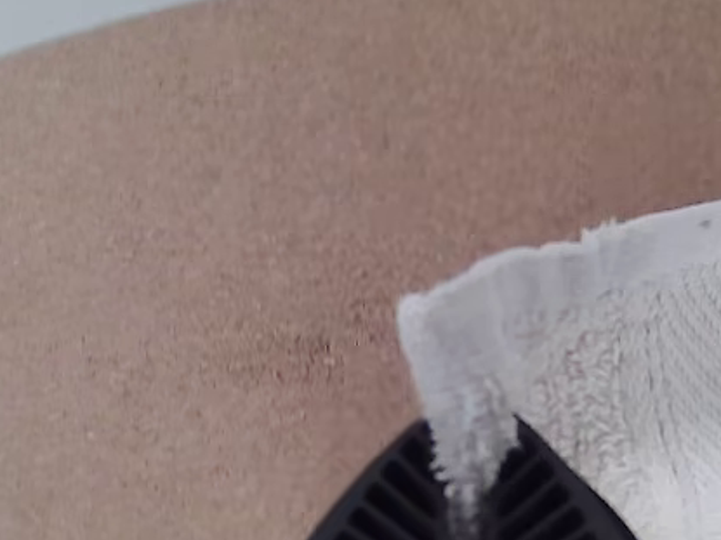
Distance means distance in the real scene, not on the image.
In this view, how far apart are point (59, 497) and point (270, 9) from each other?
15.5cm

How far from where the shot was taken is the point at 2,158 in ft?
0.91

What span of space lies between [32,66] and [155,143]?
5.8 cm

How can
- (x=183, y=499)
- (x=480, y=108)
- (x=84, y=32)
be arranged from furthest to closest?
(x=84, y=32)
(x=480, y=108)
(x=183, y=499)

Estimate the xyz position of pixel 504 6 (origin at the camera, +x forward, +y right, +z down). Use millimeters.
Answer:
(274, 41, -79)

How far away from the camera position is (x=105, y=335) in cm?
25.7

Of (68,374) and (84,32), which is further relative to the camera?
(84,32)

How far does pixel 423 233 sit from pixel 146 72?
0.328ft

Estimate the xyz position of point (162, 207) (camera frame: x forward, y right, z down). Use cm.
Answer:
(26.6, -5.7, -1.8)

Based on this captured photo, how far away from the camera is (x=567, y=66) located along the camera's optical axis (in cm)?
26.7

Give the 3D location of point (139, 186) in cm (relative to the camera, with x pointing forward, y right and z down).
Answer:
(26.8, -6.4, -2.5)

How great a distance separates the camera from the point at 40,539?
0.24 m

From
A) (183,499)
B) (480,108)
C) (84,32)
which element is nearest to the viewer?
(183,499)

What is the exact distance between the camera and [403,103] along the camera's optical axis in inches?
10.54

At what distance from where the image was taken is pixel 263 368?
0.820 feet

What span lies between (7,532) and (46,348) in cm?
5.4

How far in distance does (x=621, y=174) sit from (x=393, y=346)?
0.08m

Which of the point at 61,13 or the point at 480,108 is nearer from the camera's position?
the point at 480,108

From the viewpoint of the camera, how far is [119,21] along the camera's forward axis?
0.29m

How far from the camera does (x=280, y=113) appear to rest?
0.27 m

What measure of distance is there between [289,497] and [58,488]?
0.07 meters

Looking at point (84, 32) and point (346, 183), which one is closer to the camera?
point (346, 183)

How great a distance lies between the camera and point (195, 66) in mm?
278
